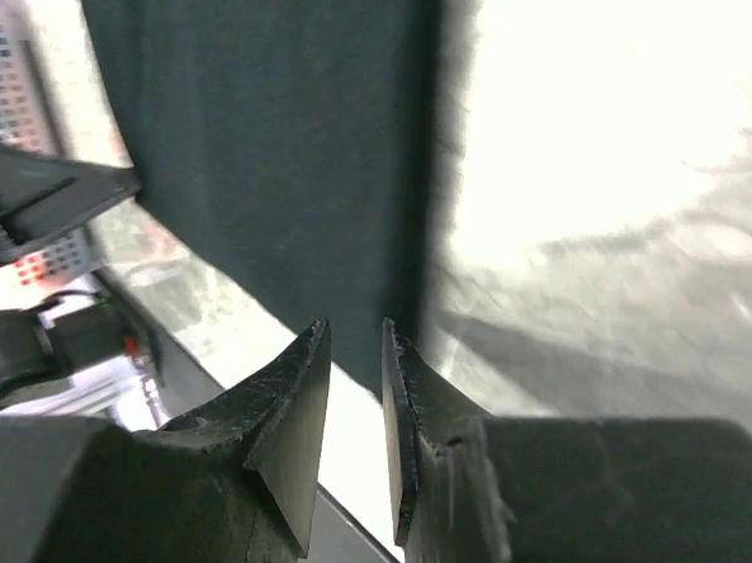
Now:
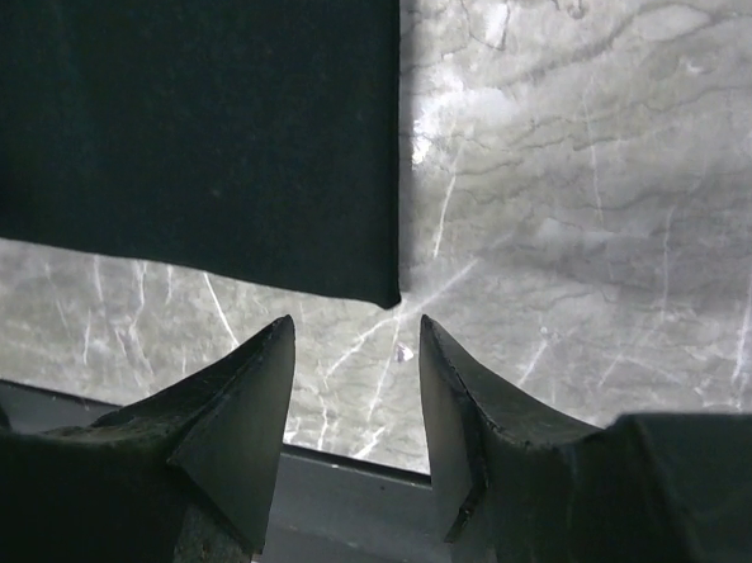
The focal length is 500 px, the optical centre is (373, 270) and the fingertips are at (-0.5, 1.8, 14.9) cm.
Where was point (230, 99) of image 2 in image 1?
[294, 170]
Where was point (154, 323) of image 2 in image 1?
[241, 332]
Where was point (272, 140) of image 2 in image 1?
[320, 216]
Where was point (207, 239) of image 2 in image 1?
[271, 284]
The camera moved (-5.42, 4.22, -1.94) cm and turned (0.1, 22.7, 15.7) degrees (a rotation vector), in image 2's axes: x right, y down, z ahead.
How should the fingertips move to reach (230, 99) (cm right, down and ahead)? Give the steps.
In image 1: (294, 170)
Lens distortion: small
Without the rotation = (294, 170) rotated by (-0.1, -22.7, -15.7) degrees = (37, 214)
Shift in x = 37 - 230 = -193 px
Pixels from centre = 37 - 373 = -336 px
Depth = (focal length × move right - pixels from centre × move ahead) / shift = (500 × (-5.42) - (-336) × (-1.94)) / (-193) = (-2710 - 651.84) / (-193) = -3361.84 / (-193) = 17.4 cm
Right of the camera = (x - centre x) × depth / focal length = (230 - 373) × 17.4 / 500 = -5.0 cm
Down from the camera = (y - centre y) × depth / focal length = (99 - 270) × 17.4 / 500 = -6.0 cm
Offset = (right, down, depth) - fingertips = (-5.0, -6.0, 17.4) - (-0.5, 1.8, 14.9) = (-4.5, -7.8, 2.5) cm
If I closed now, would that point be between the fingertips? no
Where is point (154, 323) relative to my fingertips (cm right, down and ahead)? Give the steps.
In image 1: (241, 332)
Lens distortion: small
Without the rotation = (241, 332) rotated by (-0.1, -22.7, -15.7) degrees = (22, 417)
Shift in x = 22 - 154 = -132 px
Pixels from centre = 22 - 373 = -351 px
Depth = (focal length × move right - pixels from centre × move ahead) / shift = (500 × (-5.42) - (-351) × (-1.94)) / (-132) = (-2710 - 680.94) / (-132) = -3390.94 / (-132) = 25.7 cm
Right of the camera = (x - centre x) × depth / focal length = (154 - 373) × 25.7 / 500 = -11.3 cm
Down from the camera = (y - centre y) × depth / focal length = (323 - 270) × 25.7 / 500 = 2.7 cm
Offset = (right, down, depth) - fingertips = (-11.3, 2.7, 25.7) - (-0.5, 1.8, 14.9) = (-10.8, 0.9, 10.8) cm
If I closed now, would that point be between the fingertips? no
